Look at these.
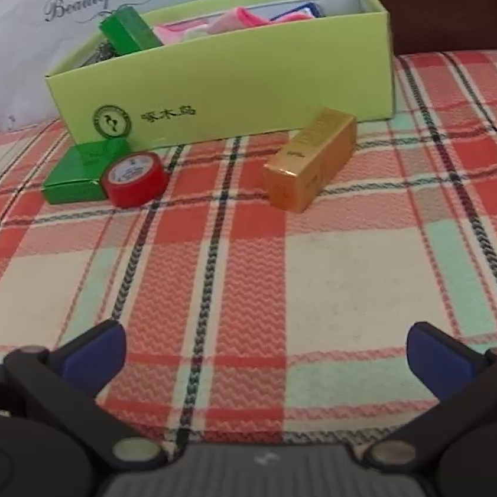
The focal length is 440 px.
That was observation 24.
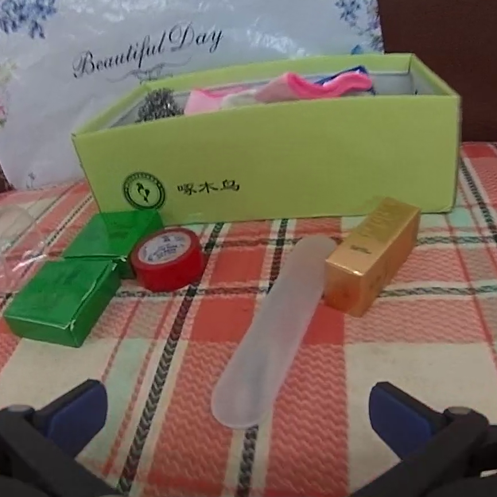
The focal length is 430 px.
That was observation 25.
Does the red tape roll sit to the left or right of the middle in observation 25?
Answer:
left
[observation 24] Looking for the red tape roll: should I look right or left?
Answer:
left
